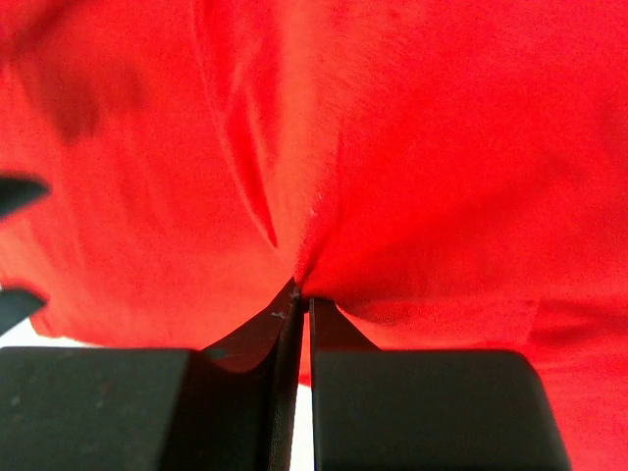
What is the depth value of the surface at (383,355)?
~1.3in
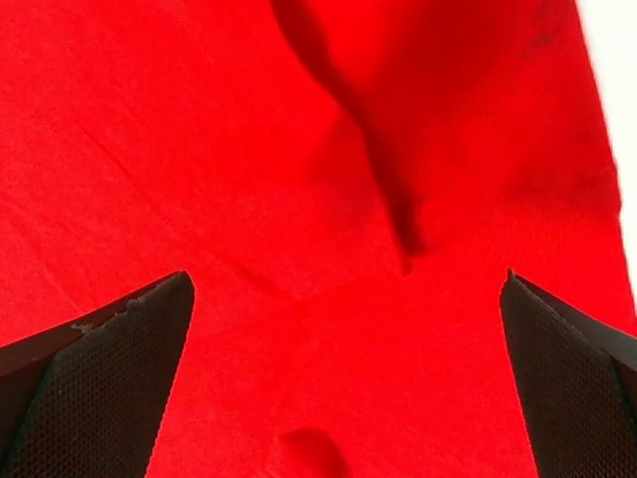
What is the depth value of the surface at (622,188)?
~6.4in
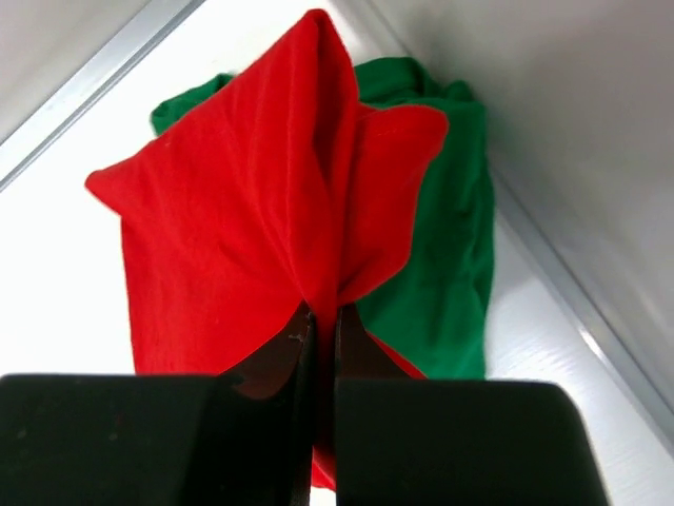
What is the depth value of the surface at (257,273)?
~5.9in
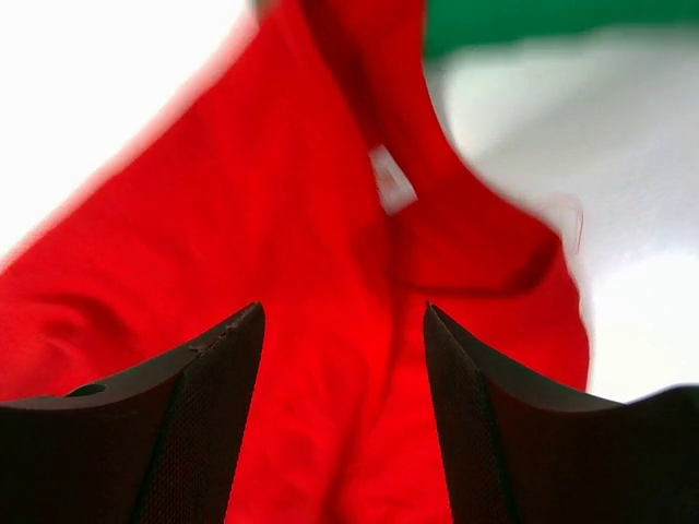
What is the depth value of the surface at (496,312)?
~8.2in
